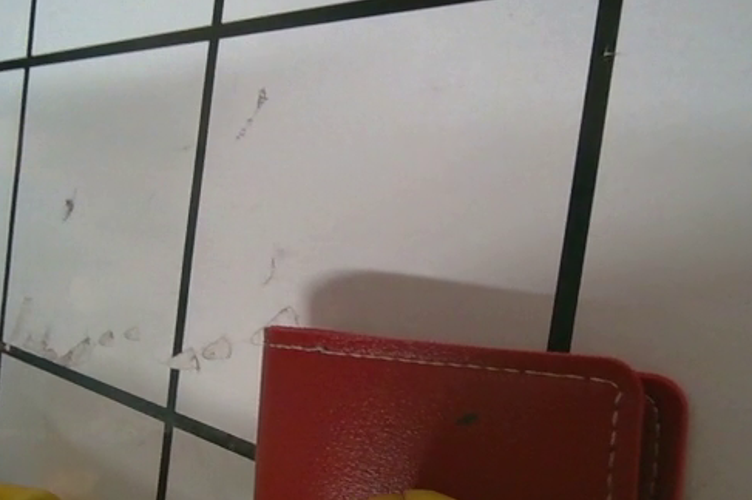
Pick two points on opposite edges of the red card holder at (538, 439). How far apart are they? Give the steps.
True size ≈ 7.1 cm
Edges: (259, 435), (667, 466)
Size in pixels = sqrt((667 - 259)^2 + (466 - 435)^2) = 409 px
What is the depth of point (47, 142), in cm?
20.0
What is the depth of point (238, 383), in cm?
14.5
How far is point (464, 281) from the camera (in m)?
0.112
